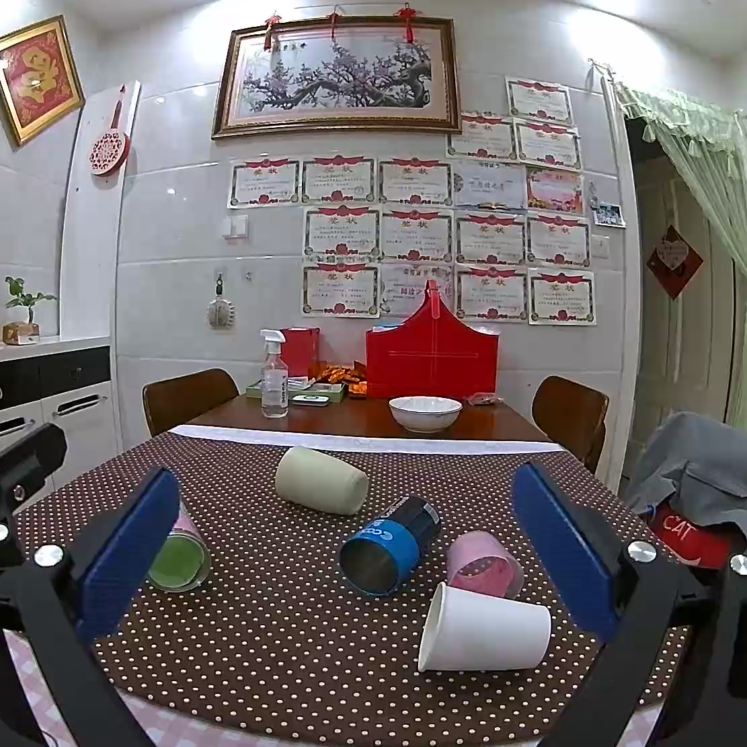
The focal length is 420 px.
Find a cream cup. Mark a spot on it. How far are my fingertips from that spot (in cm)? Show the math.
Where the fingertips would meet: at (350, 463), depth ≈ 12.9 cm
Cream cup: at (321, 479), depth ≈ 50.5 cm
Ahead = object depth - fingertip depth = 50.5 - 12.9 = 37.6 cm
Right of the fingertips ≈ -3.2 cm
Down from the fingertips ≈ 12.7 cm
Straight-line distance = √(ahead² + right² + down²) = √(37.6² + (-3.2)² + 12.7²) = 39.8 cm
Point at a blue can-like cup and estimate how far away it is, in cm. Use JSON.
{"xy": [392, 546], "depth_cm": 34.9}
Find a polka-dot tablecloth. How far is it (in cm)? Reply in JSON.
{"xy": [278, 640], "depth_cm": 27.8}
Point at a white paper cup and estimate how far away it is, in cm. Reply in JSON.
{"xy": [483, 630], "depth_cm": 22.5}
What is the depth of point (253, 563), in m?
0.395
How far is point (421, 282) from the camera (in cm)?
144.4
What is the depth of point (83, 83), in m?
1.433
